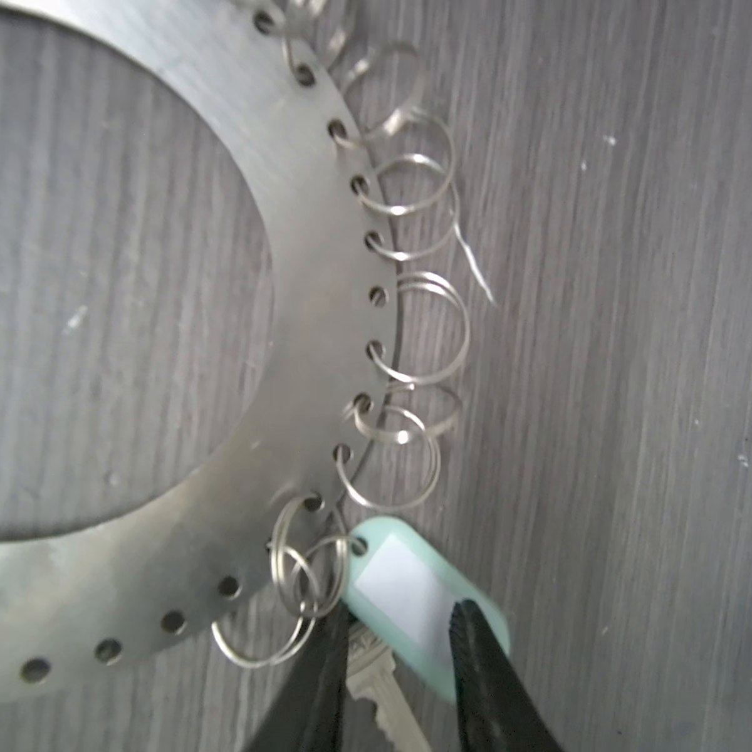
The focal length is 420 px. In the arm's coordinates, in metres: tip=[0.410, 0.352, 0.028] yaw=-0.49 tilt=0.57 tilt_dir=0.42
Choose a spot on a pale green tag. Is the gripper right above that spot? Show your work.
Pale green tag: pixel (401, 586)
Spot straight below the gripper: (388, 605)
Gap right in the image ≈ 0.003 m
Gap up in the image ≈ 0.004 m
Image right, in the arm's axes = (cos(yaw), sin(yaw)) = (cos(-0.49), sin(-0.49)) = (0.882, -0.471)
Image up, in the arm's axes = (-sin(yaw), cos(yaw)) = (0.471, 0.882)
Move = gap right * image right + gap up * image up = 0.003 * (0.882, -0.471) + 0.004 * (0.471, 0.882) = (0.005, 0.002) m
Goal = tip + move = (0.410, 0.352) + (0.005, 0.002) = (0.415, 0.354) m
Length of the move = sqrt(0.005^2 + 0.002^2) = 0.005 m
Lined up (within 0.02 m)? 0.005 < 0.02, so yes
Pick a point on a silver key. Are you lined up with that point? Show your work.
Silver key: pixel (382, 684)
Spot straight below the gripper: (388, 605)
Gap right in the image ≈ 0.001 m
Gap up in the image ≈ -0.020 m
Image right, in the arm's axes = (cos(yaw), sin(yaw)) = (cos(-0.49), sin(-0.49)) = (0.882, -0.471)
Image up, in the arm's axes = (-sin(yaw), cos(yaw)) = (0.471, 0.882)
Move = gap right * image right + gap up * image up = 0.001 * (0.882, -0.471) + (-0.020) * (0.471, 0.882) = (-0.009, -0.018) m
Goal = tip + move = (0.410, 0.352) + (-0.009, -0.018) = (0.401, 0.334) m
Length of the move = sqrt((-0.009)^2 + (-0.018)^2) = 0.02012 m
Lined up (within 0.02 m)? 0.02012 >= 0.02, so no
